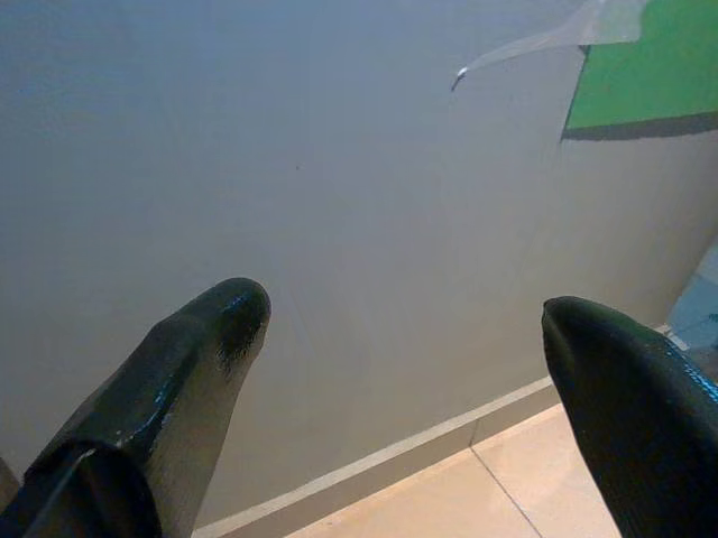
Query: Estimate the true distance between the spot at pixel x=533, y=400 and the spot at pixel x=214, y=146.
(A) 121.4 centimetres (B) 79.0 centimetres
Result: B
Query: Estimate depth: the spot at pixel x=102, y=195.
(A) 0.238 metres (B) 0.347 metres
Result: B
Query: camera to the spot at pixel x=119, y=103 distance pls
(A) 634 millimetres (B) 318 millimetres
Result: B
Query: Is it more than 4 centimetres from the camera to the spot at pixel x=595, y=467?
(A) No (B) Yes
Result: B
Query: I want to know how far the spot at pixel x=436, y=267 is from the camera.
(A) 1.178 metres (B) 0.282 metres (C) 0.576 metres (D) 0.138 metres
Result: C
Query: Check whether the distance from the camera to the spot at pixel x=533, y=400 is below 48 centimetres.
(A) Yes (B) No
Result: B
